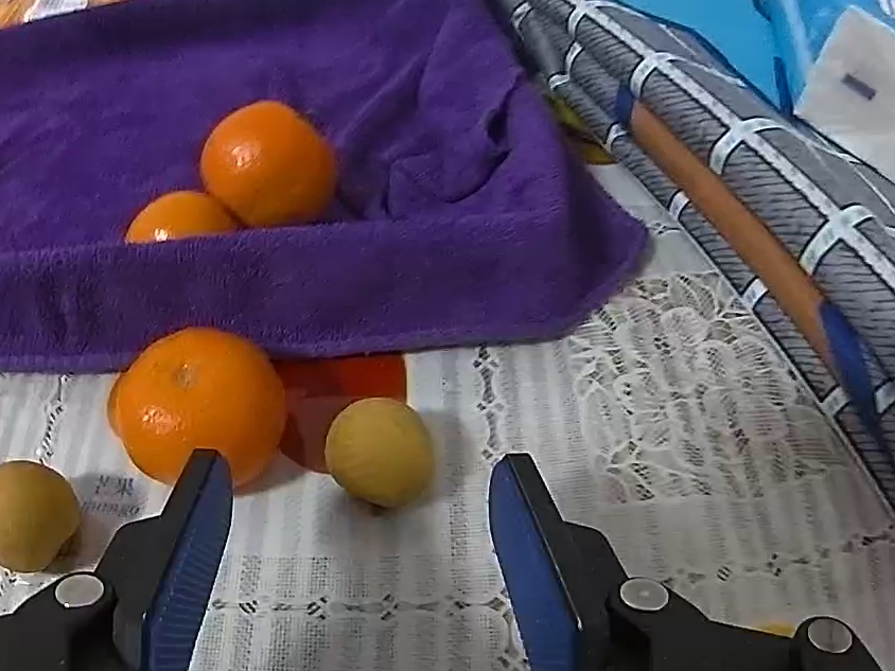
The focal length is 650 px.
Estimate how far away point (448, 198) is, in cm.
21.0
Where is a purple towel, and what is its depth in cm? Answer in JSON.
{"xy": [466, 228], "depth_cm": 15.9}
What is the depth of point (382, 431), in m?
0.143
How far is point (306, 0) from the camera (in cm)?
30.5
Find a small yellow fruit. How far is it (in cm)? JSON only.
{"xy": [378, 448], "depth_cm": 14.1}
